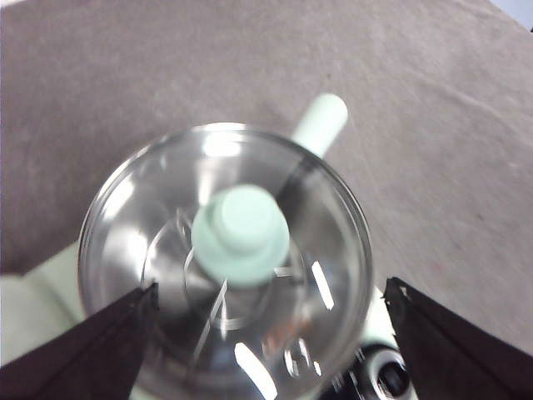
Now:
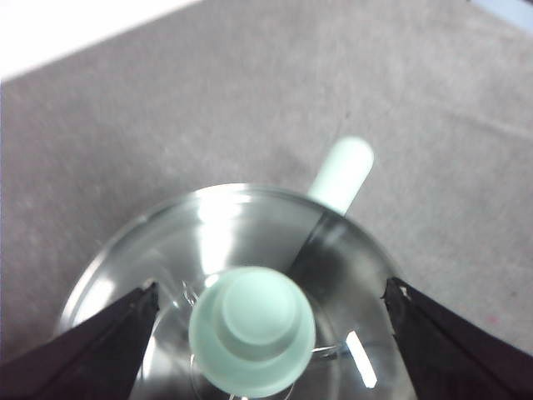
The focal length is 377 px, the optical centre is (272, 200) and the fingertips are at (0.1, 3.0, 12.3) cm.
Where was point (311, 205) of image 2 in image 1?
[294, 148]
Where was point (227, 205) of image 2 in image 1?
[221, 142]
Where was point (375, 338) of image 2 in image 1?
[335, 269]
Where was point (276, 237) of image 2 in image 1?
[261, 176]
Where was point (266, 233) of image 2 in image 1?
[252, 172]
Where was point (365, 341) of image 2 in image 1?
[327, 271]
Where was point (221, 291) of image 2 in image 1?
[220, 201]
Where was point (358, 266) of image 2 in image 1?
[330, 206]
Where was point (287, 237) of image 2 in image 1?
[270, 177]
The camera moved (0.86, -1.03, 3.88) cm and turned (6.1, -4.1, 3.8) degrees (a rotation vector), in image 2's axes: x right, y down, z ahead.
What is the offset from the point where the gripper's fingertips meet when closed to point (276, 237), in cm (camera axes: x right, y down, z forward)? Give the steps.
Match in image 1: (261, 176)
Lens distortion: small
Corrected for the turn = (261, 176) rotated by (-6.1, 4.1, -3.8) degrees = (288, 216)
Parallax in y = 216 - 237 = -21 px
Pixels from centre = 216 - 200 = 16 px
Depth = (focal length * move down - pixels from centre * move ahead) / parallax = (377 * (-1.03) - 16 * 3.88) / (-21) = (-388.31 - 62.08) / (-21) = -450.39 / (-21) = 21.4 cm
Right of the camera = (x - centre x) * depth / focal length = (276 - 272) * 21.4 / 377 = 0.2 cm
Down from the camera = (y - centre y) * depth / focal length = (237 - 200) * 21.4 / 377 = 2.1 cm
From the fingertips = (right, down, depth) - fingertips = (0.2, 2.1, 21.4) - (0.1, 3.0, 12.3) = (0.1, -0.9, 9.1) cm
If I closed now, would that point be between the fingertips? no
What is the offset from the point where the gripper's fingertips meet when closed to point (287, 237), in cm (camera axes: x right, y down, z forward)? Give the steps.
Match in image 1: (270, 177)
Lens distortion: small
Corrected for the turn = (270, 177) rotated by (-6.1, 4.1, -3.8) degrees = (297, 216)
Parallax in y = 216 - 237 = -21 px
Pixels from centre = 216 - 200 = 16 px
Depth = (focal length * move down - pixels from centre * move ahead) / parallax = (377 * (-1.03) - 16 * 3.88) / (-21) = (-388.31 - 62.08) / (-21) = -450.39 / (-21) = 21.4 cm
Right of the camera = (x - centre x) * depth / focal length = (287 - 272) * 21.4 / 377 = 0.9 cm
Down from the camera = (y - centre y) * depth / focal length = (237 - 200) * 21.4 / 377 = 2.1 cm
From the fingertips = (right, down, depth) - fingertips = (0.9, 2.1, 21.4) - (0.1, 3.0, 12.3) = (0.8, -0.9, 9.1) cm
If I closed now, would that point be between the fingertips? no
